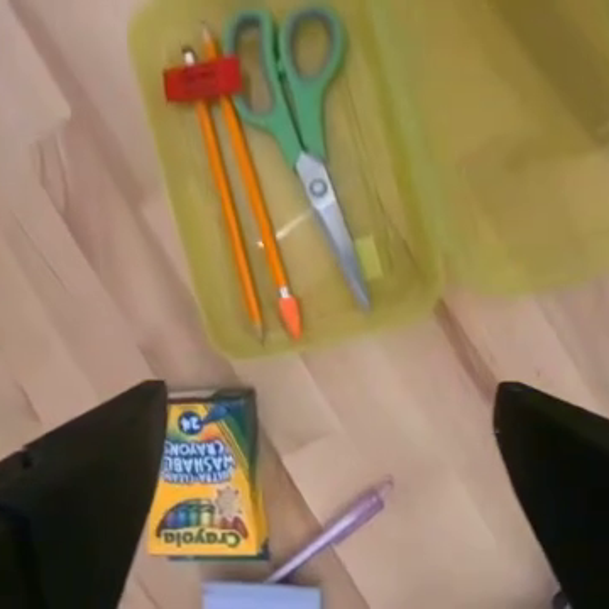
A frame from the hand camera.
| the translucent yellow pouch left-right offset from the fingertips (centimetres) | right: 7 |
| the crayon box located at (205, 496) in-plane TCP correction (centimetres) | left: 6, then down: 18 |
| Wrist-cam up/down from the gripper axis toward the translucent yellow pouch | up |
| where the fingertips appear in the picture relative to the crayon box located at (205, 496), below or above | above |
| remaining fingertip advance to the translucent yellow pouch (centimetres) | 23 |
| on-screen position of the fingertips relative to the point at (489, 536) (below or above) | above |
